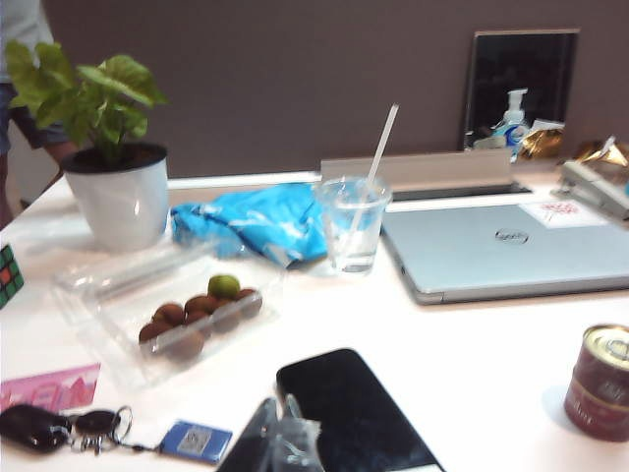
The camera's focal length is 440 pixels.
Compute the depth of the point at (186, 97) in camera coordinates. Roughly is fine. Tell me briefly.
Roughly 0.79 m.

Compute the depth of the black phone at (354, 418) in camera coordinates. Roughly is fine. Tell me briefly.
Roughly 0.36 m.

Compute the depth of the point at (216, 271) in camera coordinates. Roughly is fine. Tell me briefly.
Roughly 0.58 m.

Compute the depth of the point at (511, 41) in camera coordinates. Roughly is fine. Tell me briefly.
Roughly 0.79 m.

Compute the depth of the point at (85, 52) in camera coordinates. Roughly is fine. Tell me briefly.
Roughly 0.74 m.

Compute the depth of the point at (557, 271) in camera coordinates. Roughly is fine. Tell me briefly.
Roughly 0.52 m.

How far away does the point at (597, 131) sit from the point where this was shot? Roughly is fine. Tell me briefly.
Its depth is about 0.90 m.

